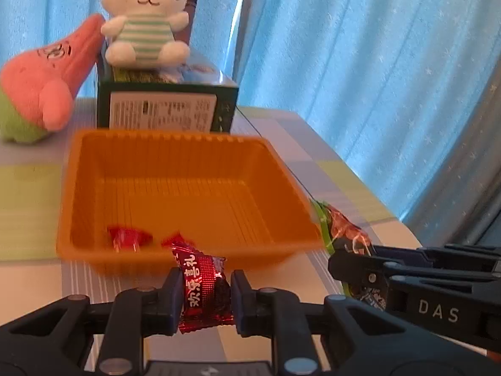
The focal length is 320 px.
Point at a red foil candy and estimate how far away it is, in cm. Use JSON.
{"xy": [126, 238], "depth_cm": 30.7}
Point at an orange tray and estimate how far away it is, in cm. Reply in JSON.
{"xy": [227, 192], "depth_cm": 44.2}
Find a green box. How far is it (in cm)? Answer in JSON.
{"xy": [190, 97], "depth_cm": 42.7}
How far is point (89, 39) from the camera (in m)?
0.440
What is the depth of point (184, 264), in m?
0.154
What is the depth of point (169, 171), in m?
0.431
